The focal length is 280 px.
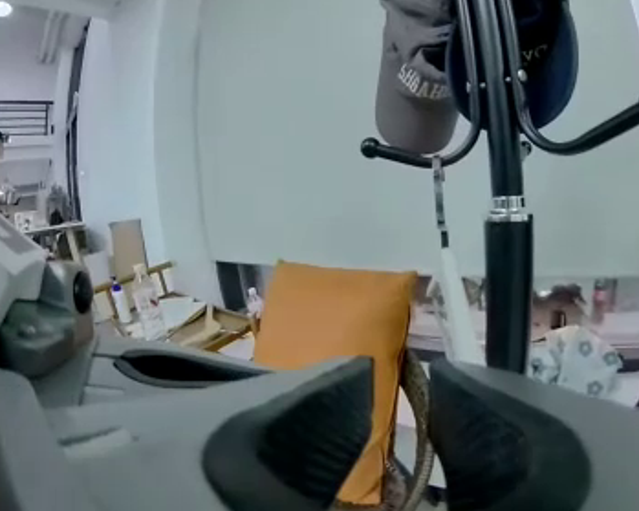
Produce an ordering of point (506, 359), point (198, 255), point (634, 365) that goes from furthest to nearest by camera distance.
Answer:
point (198, 255), point (634, 365), point (506, 359)

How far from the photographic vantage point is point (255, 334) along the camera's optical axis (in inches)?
31.45

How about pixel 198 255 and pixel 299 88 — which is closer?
pixel 299 88

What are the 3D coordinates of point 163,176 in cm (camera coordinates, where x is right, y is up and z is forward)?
(-73.4, 34.0, 124.8)

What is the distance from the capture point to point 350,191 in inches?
33.83

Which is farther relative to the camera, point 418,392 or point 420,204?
point 420,204

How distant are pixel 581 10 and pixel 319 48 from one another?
0.811 meters

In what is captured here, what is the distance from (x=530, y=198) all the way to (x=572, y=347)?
0.431 meters

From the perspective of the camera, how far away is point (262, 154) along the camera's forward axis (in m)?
1.064

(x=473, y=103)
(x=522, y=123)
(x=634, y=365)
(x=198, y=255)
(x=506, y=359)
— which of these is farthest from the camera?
(x=198, y=255)

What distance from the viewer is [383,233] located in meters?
0.822

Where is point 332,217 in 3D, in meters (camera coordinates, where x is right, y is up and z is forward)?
(0.040, 0.127, 0.924)

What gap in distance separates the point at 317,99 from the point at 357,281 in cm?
63.0

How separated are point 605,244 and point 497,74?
0.596 meters

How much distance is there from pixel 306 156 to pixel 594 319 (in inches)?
53.58

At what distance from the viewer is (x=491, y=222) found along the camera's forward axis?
0.721 ft

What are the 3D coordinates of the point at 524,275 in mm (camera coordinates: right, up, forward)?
(186, -24, 210)

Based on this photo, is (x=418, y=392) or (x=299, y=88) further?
(x=299, y=88)

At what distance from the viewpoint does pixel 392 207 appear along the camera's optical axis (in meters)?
0.784

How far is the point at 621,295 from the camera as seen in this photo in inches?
29.45

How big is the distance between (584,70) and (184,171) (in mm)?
1578

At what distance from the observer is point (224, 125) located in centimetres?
117.5

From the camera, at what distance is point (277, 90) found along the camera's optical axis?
37.73 inches
